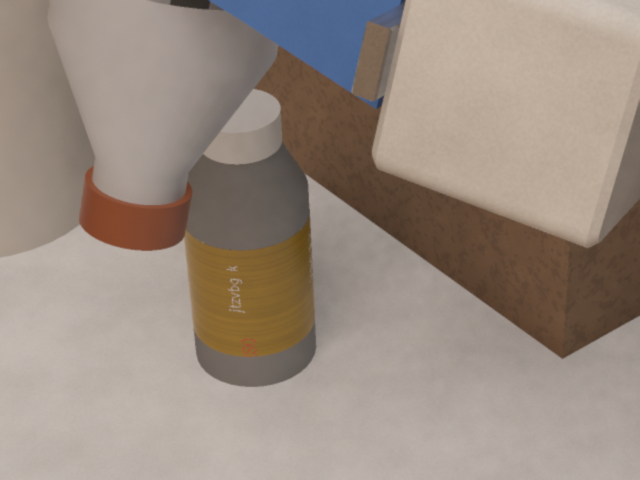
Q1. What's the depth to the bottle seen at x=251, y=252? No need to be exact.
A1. 0.61 meters

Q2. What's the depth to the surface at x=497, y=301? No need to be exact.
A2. 0.67 meters

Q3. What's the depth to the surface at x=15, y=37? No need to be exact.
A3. 0.64 meters

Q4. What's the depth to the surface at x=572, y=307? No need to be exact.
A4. 0.64 meters

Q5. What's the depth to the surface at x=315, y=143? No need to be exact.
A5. 0.74 meters

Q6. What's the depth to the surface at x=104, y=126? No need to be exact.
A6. 0.44 meters

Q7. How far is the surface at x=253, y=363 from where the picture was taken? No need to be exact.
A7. 0.64 meters

